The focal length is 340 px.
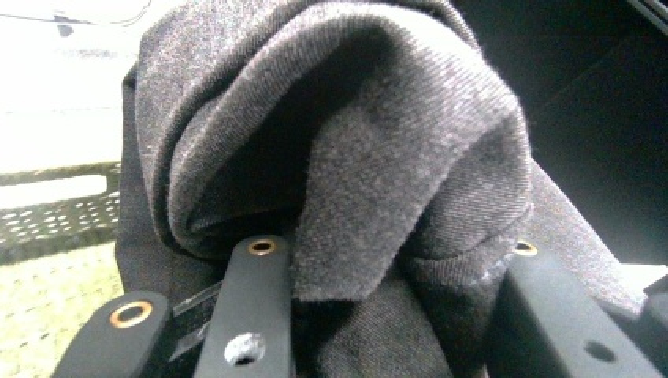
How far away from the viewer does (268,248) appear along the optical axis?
0.079 meters

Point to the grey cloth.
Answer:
(355, 142)

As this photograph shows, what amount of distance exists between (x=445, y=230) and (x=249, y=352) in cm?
3.8

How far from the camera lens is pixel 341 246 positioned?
0.198 feet

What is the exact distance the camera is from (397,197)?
5.5 cm

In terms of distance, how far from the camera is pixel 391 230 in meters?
0.057

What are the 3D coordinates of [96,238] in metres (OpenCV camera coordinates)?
(-0.224, 0.048, 0.322)

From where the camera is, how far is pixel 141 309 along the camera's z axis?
0.063m

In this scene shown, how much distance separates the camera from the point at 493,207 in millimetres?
59

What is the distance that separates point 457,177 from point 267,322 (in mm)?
40

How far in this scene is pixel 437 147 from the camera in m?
0.051

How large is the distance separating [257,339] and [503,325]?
0.046 metres

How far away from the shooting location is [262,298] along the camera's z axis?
6.2 cm

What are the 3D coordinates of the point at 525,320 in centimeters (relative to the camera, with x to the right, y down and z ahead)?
(3.3, 2.3, 5.8)
